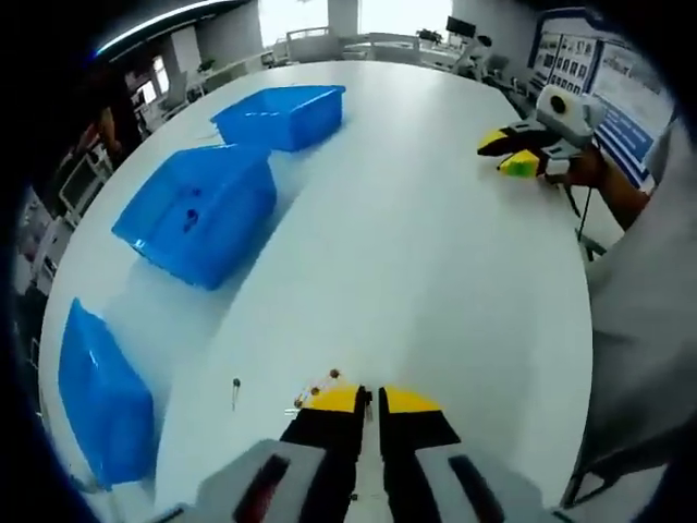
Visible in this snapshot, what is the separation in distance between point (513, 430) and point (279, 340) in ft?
0.56

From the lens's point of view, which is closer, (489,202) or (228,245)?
(228,245)

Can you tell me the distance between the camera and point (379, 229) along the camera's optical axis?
177mm

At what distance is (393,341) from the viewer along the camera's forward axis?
0.14 metres

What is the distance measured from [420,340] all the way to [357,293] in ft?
0.17

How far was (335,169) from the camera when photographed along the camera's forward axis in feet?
0.70

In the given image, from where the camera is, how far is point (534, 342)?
135mm

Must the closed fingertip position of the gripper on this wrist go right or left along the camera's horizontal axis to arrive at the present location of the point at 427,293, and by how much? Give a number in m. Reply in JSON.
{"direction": "right", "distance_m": 0.045}

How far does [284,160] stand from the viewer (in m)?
0.22

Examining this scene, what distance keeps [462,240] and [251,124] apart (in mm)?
271

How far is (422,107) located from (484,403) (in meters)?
0.43

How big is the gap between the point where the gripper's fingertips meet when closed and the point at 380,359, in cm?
1.6

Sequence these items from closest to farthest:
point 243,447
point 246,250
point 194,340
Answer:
point 243,447, point 194,340, point 246,250

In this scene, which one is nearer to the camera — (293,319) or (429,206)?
(293,319)

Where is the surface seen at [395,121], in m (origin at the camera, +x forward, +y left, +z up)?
(0.272, -0.045, 0.234)

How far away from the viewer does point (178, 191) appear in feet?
0.64

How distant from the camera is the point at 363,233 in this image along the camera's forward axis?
175 millimetres

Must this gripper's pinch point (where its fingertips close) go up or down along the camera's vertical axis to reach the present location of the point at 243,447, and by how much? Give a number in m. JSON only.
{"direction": "down", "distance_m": 0.055}

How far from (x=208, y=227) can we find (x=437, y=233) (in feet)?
0.56

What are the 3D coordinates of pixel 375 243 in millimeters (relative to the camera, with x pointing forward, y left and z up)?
(171, -8, 30)

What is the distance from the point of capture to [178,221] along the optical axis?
18.2 cm

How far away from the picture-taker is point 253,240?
173mm

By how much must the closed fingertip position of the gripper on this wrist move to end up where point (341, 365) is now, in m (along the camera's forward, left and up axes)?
(0.007, 0.012, 0.001)

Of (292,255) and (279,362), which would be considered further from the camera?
(292,255)

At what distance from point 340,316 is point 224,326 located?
8.5 centimetres

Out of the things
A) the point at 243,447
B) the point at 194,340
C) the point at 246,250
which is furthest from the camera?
the point at 246,250

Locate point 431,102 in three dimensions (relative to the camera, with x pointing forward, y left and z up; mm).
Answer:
(327, -128, 346)
